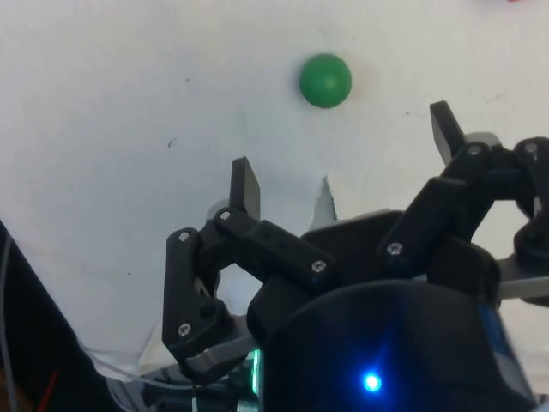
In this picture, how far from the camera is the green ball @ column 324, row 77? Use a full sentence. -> Relative to the camera, the green ball @ column 324, row 77 sits at a depth of 417 millimeters.
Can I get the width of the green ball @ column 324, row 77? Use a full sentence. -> To fit around the green ball @ column 324, row 77, the fingers should spread 42 millimeters.
